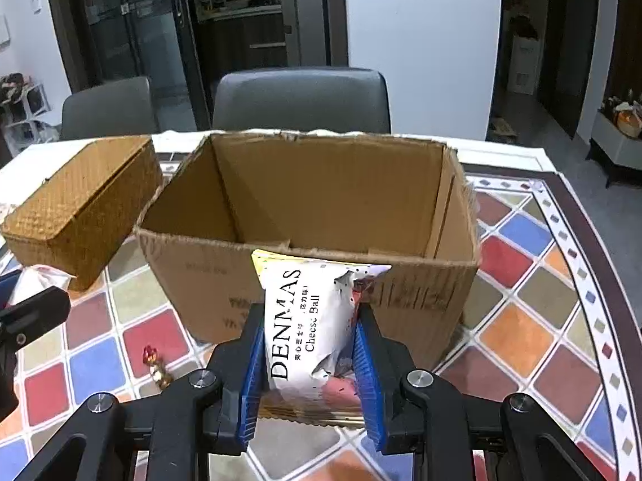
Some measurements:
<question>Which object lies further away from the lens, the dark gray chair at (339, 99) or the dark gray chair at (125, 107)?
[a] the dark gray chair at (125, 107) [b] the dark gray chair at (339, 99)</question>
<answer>a</answer>
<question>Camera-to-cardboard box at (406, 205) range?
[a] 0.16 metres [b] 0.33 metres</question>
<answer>b</answer>
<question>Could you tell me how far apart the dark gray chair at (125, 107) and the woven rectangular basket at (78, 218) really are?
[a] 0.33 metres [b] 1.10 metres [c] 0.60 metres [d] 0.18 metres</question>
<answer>c</answer>
